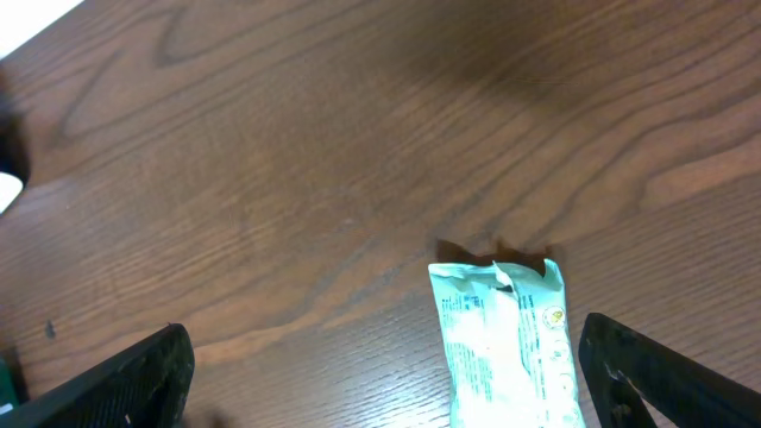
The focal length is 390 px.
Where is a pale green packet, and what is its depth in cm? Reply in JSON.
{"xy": [501, 304], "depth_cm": 21.8}
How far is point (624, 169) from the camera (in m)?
0.227
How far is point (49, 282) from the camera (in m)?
0.348
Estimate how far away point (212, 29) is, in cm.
30.9
